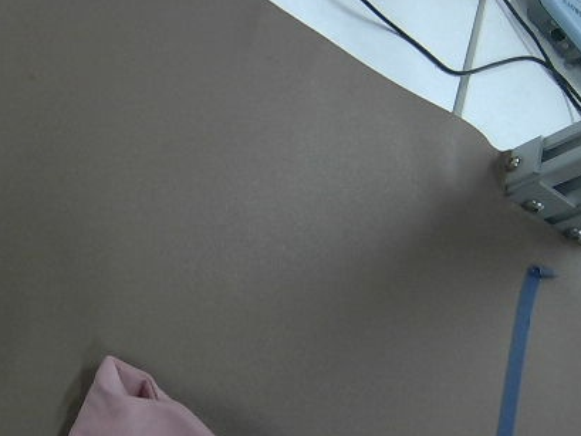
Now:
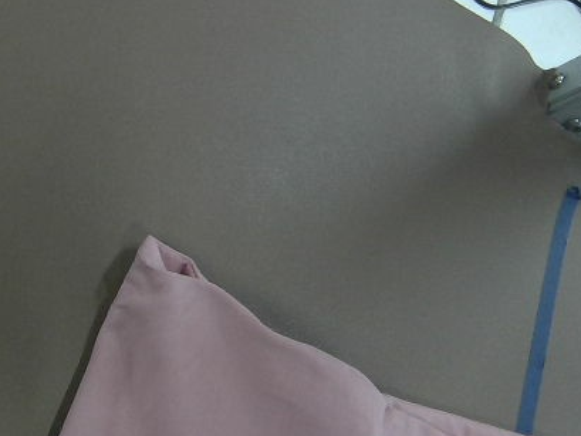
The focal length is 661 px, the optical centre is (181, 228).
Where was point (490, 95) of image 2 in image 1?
[447, 181]
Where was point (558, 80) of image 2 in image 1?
[514, 163]
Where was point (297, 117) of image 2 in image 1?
[255, 220]
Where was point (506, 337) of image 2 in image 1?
[471, 425]
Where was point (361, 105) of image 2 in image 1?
[318, 203]
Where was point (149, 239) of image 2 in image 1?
[108, 360]
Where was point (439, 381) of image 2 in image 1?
out of view
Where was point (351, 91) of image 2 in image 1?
[308, 190]
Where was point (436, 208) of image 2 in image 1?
[396, 299]
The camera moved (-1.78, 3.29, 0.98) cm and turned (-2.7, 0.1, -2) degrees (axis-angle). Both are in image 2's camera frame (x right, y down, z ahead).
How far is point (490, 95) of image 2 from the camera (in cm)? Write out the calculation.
Match in image 1: (447, 181)
Lens distortion: small
Without the rotation = (447, 181) rotated by (2.7, -0.1, 2) degrees = (449, 159)
Parallax in y = 159 - 95 = 64 px
Pixels from centre = 159 - 228 = -69 px
Depth = (focal length * move down - pixels from centre * move ahead) / parallax = (661 * 3.29 - (-69) * 0.98) / 64 = (2174.69 - (-67.62)) / 64 = 2242.31 / 64 = 35.0 cm
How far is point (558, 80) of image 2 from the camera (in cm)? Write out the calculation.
Match in image 1: (514, 163)
Lens distortion: small
Without the rotation = (514, 163) rotated by (2.7, -0.1, 2) degrees = (517, 143)
Parallax in y = 143 - 80 = 63 px
Pixels from centre = 143 - 228 = -85 px
Depth = (focal length * move down - pixels from centre * move ahead) / parallax = (661 * 3.29 - (-85) * 0.98) / 63 = (2174.69 - (-83.3)) / 63 = 2257.99 / 63 = 35.8 cm
